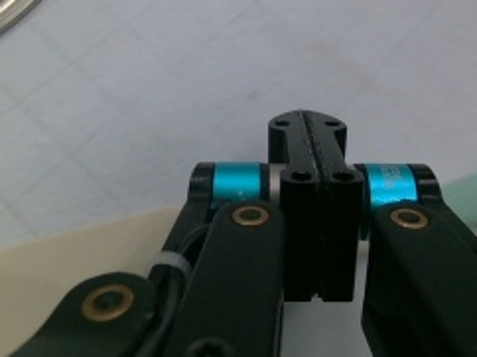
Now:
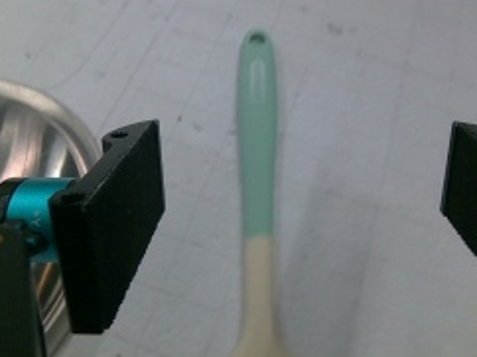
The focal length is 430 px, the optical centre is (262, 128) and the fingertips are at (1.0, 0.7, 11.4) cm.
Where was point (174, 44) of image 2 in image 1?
out of view
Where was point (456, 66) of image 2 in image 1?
out of view
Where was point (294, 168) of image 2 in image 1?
[285, 8]
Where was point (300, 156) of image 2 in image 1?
[300, 0]
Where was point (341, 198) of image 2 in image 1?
[327, 57]
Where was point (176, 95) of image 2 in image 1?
out of view
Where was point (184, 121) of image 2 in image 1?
out of view
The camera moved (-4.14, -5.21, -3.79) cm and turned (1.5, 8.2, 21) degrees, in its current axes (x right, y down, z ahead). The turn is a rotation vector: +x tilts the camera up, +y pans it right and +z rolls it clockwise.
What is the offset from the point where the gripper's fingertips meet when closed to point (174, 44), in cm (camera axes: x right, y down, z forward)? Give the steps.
In image 1: out of view, so can't triangulate
Depth ≈ 22.0 cm
Right of the camera = (x − centre x) × depth ÷ focal length = (174 − 262) × 22.0 ÷ 430 = -4.5 cm
Down from the camera = (y − centre y) × depth ÷ focal length = (44 − 128) × 22.0 ÷ 430 = -4.3 cm
From the fingertips = (right, down, depth) − fingertips = (-4.5, -4.3, 22.0) − (1.0, 0.7, 11.4) = (-5.5, -5.0, 10.6) cm
Is that point where the fingertips would close? no
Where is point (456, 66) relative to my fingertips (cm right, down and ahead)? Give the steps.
In image 1: out of view, so can't triangulate
Depth ≈ 22.0 cm
Right of the camera = (x − centre x) × depth ÷ focal length = (456 − 262) × 22.0 ÷ 430 = 9.9 cm
Down from the camera = (y − centre y) × depth ÷ focal length = (66 − 128) × 22.0 ÷ 430 = -3.2 cm
From the fingertips = (right, down, depth) − fingertips = (9.9, -3.2, 22.0) − (1.0, 0.7, 11.4) = (8.9, -3.9, 10.6) cm
Is that point where the fingertips would close? no
